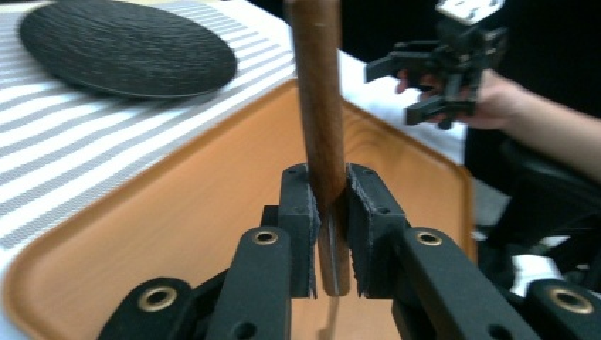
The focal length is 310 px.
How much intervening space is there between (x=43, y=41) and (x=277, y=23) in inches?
15.49

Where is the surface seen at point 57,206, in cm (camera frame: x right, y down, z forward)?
(-16.1, 2.4, 20.2)

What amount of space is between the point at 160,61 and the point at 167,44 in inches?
1.75

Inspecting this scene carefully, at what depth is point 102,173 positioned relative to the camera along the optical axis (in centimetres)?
23.1

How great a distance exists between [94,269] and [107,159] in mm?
97

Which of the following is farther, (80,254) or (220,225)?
(220,225)

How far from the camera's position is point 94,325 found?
160mm

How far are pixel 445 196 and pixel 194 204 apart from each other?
0.277 m

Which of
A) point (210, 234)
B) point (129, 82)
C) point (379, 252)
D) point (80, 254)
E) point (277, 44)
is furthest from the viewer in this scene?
point (277, 44)

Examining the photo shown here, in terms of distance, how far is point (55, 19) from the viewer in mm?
325

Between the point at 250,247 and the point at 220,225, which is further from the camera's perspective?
the point at 220,225

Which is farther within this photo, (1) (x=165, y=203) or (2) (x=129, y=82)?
(2) (x=129, y=82)

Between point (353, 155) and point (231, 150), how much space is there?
0.140 m

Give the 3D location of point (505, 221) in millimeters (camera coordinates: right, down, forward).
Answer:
(331, 83, 494)

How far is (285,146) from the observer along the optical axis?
32.1cm

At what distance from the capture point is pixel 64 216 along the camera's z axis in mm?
200

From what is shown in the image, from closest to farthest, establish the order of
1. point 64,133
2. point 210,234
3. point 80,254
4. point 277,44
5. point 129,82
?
point 80,254, point 210,234, point 64,133, point 129,82, point 277,44

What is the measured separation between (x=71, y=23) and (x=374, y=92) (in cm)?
40.8

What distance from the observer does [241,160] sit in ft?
0.932

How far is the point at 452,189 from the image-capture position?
0.372 meters

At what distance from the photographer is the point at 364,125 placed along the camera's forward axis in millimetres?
410

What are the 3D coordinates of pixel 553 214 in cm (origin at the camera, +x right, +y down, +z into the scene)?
(36.4, 6.4, 43.9)

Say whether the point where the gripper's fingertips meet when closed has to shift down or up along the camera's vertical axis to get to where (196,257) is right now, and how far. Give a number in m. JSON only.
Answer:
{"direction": "down", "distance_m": 0.051}

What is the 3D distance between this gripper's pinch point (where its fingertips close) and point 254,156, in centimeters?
19.0

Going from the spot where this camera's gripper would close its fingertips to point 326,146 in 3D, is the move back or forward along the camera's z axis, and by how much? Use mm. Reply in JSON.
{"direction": "back", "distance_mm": 28}

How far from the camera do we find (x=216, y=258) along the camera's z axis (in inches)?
8.21

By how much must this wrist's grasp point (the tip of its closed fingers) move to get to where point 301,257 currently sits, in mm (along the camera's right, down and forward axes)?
(-9, 14, -36)
